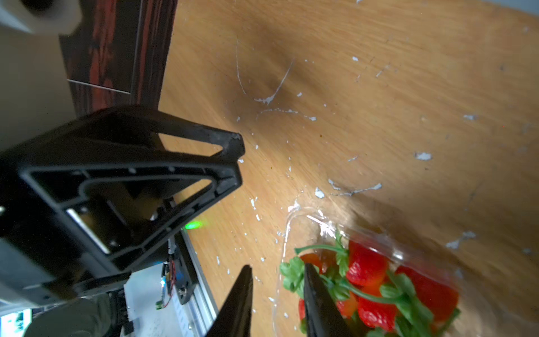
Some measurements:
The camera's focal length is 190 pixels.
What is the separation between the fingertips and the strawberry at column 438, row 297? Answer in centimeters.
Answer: roughly 8.0 centimeters
